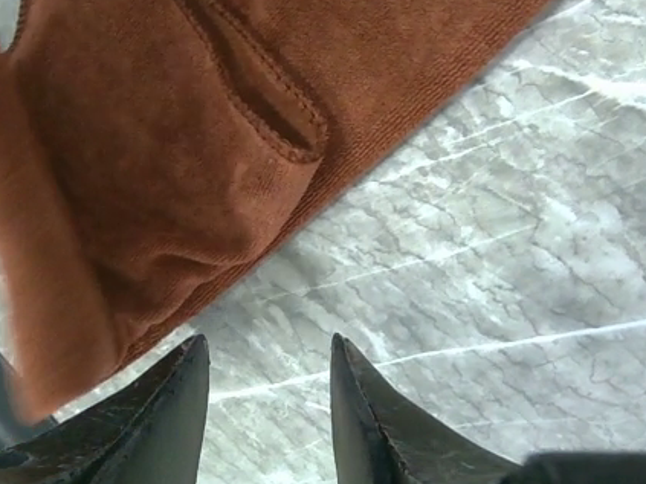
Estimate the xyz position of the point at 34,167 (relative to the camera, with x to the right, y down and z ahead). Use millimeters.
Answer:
(-99, -26, 201)

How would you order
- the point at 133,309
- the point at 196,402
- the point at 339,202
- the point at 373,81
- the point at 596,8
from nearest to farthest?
1. the point at 196,402
2. the point at 596,8
3. the point at 373,81
4. the point at 339,202
5. the point at 133,309

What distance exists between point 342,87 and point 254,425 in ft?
0.56

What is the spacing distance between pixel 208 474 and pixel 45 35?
235 millimetres

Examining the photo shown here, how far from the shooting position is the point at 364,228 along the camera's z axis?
239mm

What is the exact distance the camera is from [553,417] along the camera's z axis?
0.760ft

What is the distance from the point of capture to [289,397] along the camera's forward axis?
281 millimetres

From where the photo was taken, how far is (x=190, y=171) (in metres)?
0.25

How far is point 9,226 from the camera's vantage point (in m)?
0.20

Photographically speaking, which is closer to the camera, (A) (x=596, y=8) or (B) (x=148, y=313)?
(A) (x=596, y=8)

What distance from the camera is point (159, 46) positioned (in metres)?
0.24

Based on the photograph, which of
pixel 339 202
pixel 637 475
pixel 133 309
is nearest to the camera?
pixel 637 475

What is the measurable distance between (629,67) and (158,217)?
0.603ft

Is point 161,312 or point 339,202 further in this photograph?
point 161,312

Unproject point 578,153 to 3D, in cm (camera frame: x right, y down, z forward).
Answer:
(8.2, -2.9, 20.1)

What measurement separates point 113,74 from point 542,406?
0.22 m

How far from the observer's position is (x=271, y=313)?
270 millimetres

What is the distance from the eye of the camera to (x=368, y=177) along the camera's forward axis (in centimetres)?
23.1

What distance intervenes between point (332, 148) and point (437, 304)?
7.3 cm

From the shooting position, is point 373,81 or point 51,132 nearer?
point 373,81

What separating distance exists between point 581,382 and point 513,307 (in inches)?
1.46

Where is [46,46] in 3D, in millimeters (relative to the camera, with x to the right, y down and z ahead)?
(-122, -86, 262)

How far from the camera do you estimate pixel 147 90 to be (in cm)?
25.0
